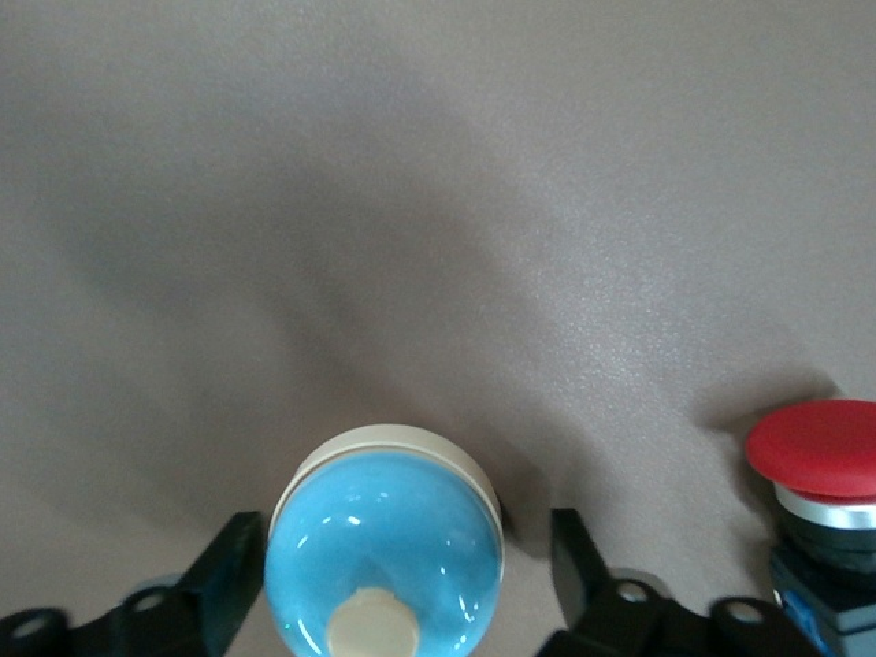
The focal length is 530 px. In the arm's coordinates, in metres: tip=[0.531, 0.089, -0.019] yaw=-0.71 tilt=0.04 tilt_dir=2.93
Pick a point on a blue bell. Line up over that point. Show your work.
Blue bell: pixel (386, 541)
Spot straight below the gripper: (406, 523)
Gap right in the image: about 0.000 m
Gap up in the image: about 0.020 m (as if seen from straight overhead; perspective puts the point's pixel below the landing spot)
Image right, in the arm's axes = (cos(yaw), sin(yaw)) = (cos(-0.71), sin(-0.71)) = (0.758, -0.652)
Image up, in the arm's axes = (-sin(yaw), cos(yaw)) = (0.652, 0.758)
Move = gap right * image right + gap up * image up = 0.000 * (0.758, -0.652) + 0.020 * (0.652, 0.758) = (0.013, 0.015) m
Goal = tip + move = (0.531, 0.089) + (0.013, 0.015) = (0.544, 0.104) m
Length of the move = sqrt(0.013^2 + 0.015^2) = 0.01985 m
Lined up before the move (within 0.02 m)? 0.01985 < 0.02, so yes
